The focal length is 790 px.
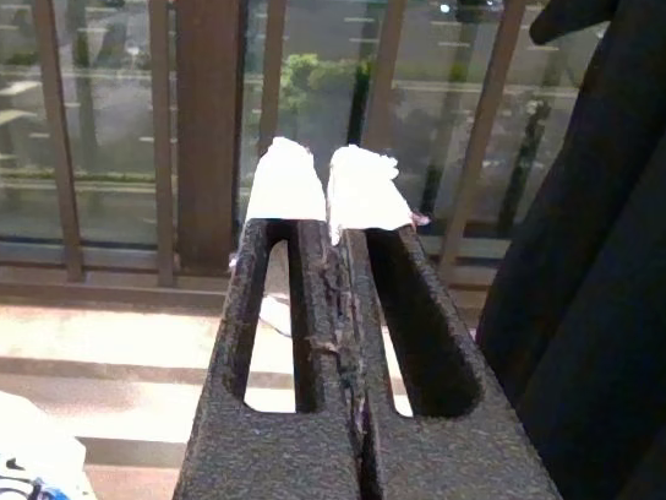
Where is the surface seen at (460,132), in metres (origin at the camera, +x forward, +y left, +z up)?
(0.988, -0.153, 0.145)

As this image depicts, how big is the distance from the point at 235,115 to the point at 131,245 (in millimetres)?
278

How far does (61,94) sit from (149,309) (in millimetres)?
353

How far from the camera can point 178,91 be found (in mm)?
917

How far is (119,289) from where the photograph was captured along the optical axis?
111.1 cm

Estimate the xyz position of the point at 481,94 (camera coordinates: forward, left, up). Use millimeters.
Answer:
(942, -171, 183)

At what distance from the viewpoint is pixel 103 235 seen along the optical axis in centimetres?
111.3

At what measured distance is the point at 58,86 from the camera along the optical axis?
907mm

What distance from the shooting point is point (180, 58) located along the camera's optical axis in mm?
885

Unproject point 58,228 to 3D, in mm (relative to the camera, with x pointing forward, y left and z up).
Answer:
(1094, 392, 31)

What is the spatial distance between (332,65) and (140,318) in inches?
18.63

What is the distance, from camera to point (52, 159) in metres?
0.99

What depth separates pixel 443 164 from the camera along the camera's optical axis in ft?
3.36

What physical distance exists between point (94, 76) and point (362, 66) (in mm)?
319

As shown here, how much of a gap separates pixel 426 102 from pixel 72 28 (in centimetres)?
42.2

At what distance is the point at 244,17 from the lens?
0.87 m

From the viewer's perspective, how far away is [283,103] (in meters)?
0.94

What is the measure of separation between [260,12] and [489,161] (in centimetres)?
35.2
